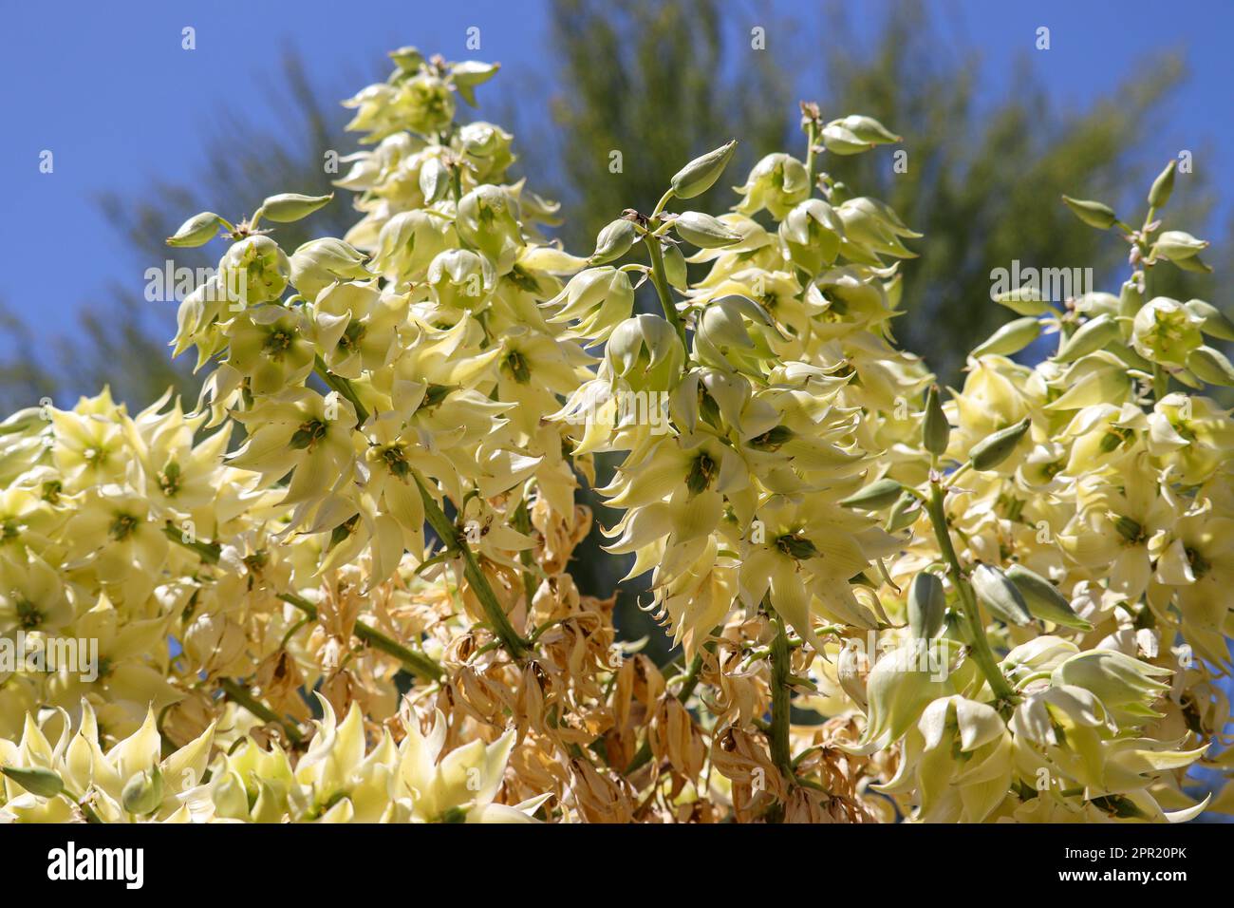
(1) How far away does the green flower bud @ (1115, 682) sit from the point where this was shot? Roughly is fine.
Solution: 23 inches
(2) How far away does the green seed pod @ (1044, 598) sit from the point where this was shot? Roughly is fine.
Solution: 24 inches
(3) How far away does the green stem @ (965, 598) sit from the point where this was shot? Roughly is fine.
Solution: 24 inches
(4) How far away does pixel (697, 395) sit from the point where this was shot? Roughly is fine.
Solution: 24 inches
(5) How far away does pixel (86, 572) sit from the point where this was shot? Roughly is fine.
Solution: 30 inches
